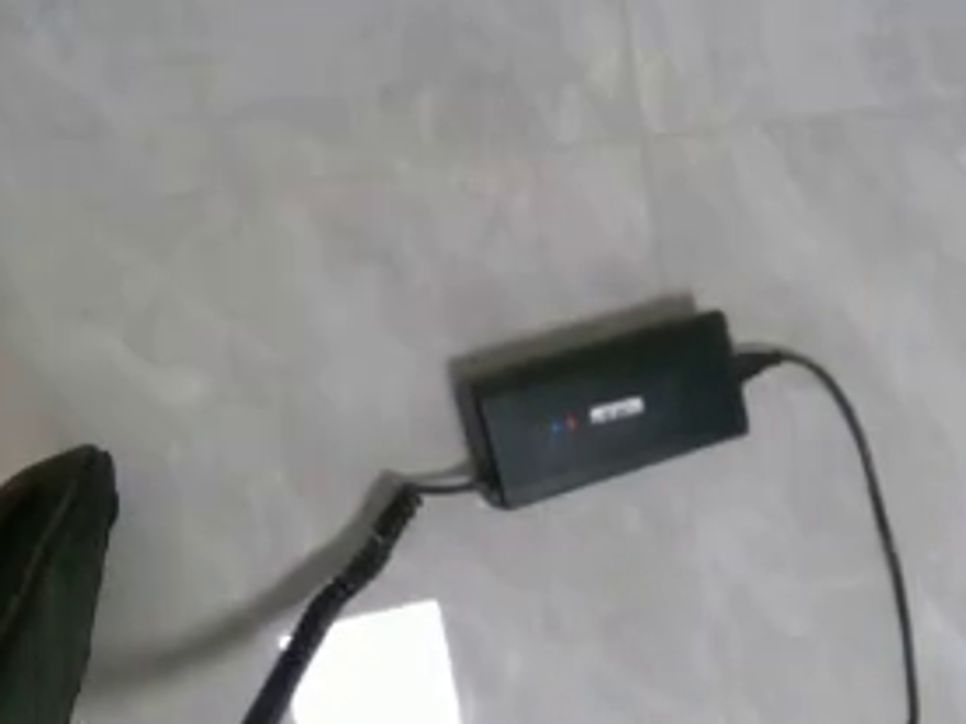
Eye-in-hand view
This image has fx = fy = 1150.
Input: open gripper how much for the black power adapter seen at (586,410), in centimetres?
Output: That'd be about 9.8 centimetres.
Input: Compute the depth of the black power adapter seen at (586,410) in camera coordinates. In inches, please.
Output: About 32.8 inches from the camera.
